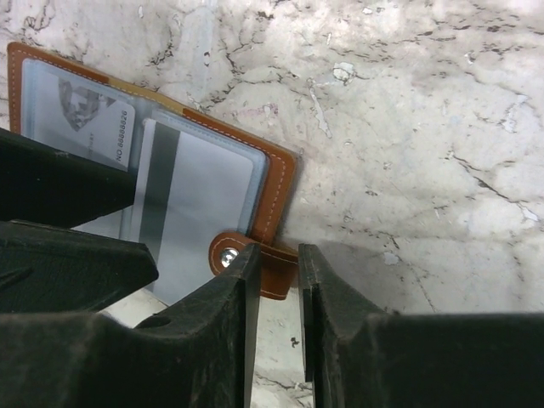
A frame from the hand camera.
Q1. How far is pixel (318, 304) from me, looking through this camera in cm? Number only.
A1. 8.8

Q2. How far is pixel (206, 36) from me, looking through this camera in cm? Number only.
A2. 15.7

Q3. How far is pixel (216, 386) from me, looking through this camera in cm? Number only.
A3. 6.5

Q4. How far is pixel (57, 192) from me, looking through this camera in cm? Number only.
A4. 16.8

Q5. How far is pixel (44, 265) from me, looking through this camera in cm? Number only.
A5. 11.0

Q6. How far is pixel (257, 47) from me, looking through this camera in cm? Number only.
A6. 14.7

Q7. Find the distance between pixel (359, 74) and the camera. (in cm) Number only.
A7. 13.2

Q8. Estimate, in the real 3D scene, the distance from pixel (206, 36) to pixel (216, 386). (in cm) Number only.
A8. 13.9

